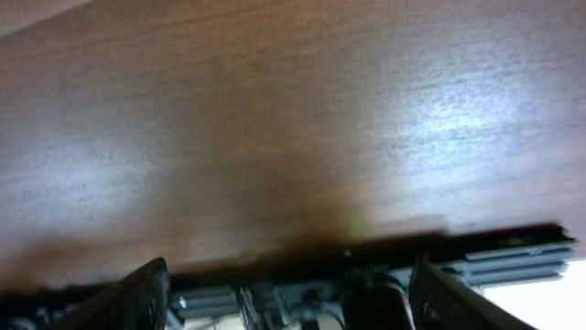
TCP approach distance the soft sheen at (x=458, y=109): 0.152 meters
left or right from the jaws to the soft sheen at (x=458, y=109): Right
